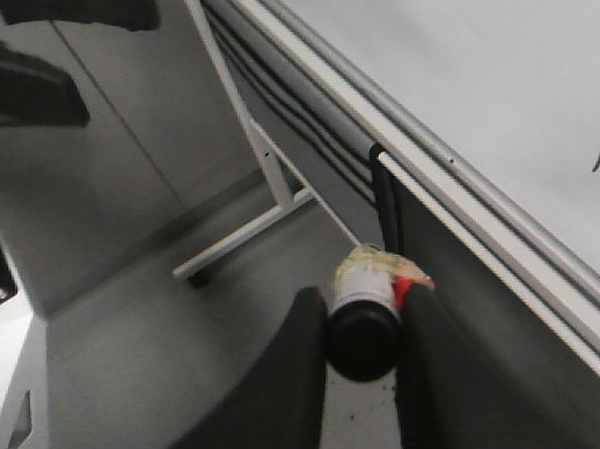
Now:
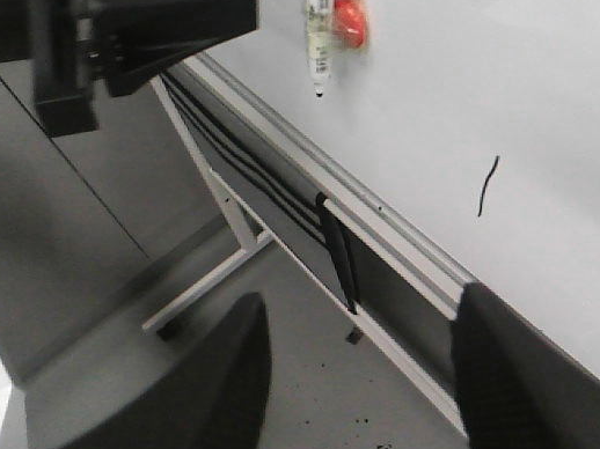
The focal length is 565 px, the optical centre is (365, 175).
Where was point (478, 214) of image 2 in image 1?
[595, 168]
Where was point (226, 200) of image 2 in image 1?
[265, 154]
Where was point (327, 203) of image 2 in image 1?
[382, 156]
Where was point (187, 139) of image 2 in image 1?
[231, 83]
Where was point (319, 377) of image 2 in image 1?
hidden
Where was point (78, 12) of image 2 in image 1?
out of view
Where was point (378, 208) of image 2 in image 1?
[448, 162]
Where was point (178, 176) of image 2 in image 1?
[219, 124]
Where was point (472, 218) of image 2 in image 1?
[584, 174]
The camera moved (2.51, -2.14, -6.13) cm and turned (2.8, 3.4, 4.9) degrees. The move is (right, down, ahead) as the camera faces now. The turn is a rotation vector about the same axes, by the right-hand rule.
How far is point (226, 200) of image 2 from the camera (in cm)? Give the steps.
Same point in image 1: (265, 154)
Lens distortion: small
Corrected for the turn = (265, 154) rotated by (-2.8, -3.4, -4.9) degrees = (230, 192)
Disparity in y = 192 - 200 = -8 px, too small to triangulate
Depth: about 121.7 cm
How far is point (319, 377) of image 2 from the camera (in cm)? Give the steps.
Same point in image 1: hidden, so can't triangulate
Depth: about 125.7 cm
